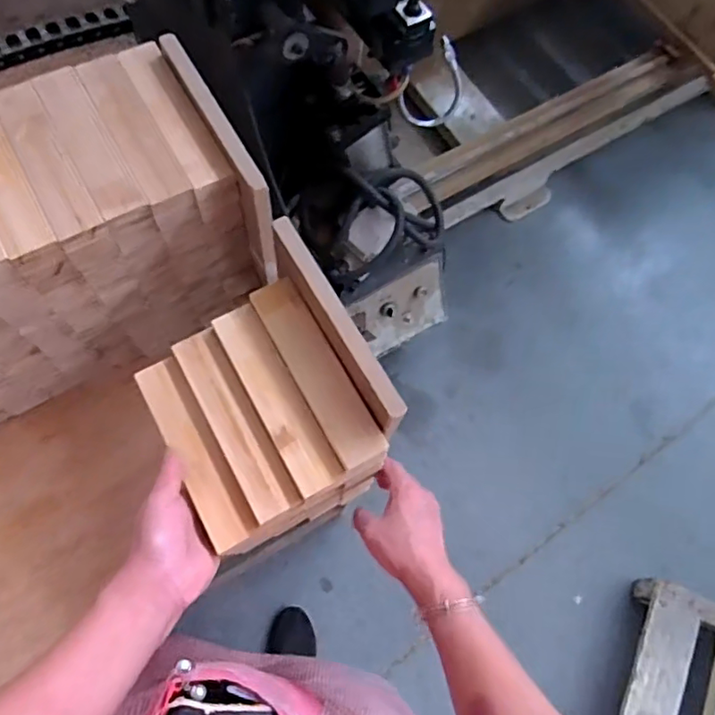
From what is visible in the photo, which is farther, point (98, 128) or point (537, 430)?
point (537, 430)

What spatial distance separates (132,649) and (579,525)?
1.170 meters

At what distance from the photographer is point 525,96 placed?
1.757 m

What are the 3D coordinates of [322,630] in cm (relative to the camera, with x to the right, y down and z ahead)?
(-7.7, 59.2, 125.0)

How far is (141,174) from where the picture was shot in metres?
0.529

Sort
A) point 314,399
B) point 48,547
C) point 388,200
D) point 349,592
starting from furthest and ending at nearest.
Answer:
point 349,592
point 388,200
point 48,547
point 314,399

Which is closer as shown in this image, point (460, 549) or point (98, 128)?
point (98, 128)

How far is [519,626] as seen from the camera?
1305mm

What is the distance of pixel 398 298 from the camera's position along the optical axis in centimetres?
125.4

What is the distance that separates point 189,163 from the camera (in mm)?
535

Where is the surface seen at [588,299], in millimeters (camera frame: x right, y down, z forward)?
(607, -152, 1517)

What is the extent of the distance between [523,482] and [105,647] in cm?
114.6

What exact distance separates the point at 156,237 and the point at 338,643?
1006 millimetres

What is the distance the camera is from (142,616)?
0.415 m

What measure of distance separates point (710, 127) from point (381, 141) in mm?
1085

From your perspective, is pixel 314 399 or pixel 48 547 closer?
pixel 314 399

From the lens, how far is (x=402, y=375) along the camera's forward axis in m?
1.461

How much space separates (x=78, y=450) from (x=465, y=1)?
1.537 m

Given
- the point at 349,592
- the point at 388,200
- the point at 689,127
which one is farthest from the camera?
the point at 689,127

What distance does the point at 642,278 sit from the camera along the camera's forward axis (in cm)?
155.4

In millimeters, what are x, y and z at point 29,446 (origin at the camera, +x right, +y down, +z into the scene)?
(-407, 111, 717)

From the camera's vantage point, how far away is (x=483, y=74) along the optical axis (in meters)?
1.722

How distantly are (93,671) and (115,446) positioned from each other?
38.6 cm
